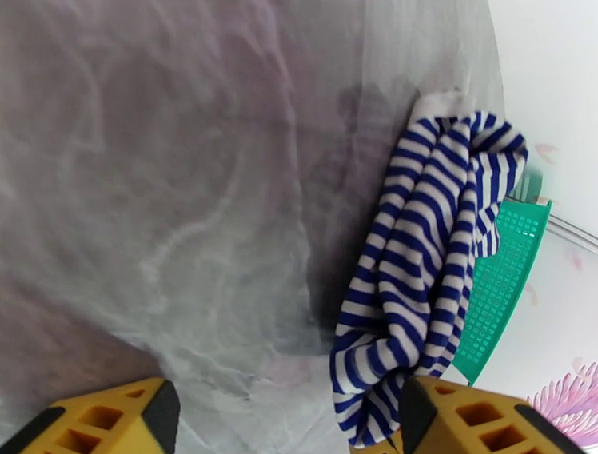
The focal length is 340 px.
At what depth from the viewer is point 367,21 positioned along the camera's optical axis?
0.327ft

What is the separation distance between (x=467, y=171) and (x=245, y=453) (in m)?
0.188

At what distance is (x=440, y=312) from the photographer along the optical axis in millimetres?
119

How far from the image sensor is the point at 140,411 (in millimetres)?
66

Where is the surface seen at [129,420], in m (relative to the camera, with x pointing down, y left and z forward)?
(0.045, 0.040, 0.060)

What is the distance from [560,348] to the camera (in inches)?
20.88

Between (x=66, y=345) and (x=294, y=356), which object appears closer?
(x=66, y=345)

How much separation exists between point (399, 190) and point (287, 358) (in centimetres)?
8.8

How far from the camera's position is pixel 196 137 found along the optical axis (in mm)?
72

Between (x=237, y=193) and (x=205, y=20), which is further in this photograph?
(x=237, y=193)

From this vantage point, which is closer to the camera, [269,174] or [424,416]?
[424,416]

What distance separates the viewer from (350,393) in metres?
0.122

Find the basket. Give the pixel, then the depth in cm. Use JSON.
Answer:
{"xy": [499, 291], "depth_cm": 46.3}

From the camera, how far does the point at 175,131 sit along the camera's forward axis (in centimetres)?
6.8

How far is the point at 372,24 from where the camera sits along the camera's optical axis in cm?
10.2

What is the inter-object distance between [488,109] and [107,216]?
0.333 meters

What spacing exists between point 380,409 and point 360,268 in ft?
0.214

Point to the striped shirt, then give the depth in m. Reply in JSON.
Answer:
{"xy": [427, 244], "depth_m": 0.125}

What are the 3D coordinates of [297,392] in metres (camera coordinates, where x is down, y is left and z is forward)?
(0.091, 0.001, 0.169)
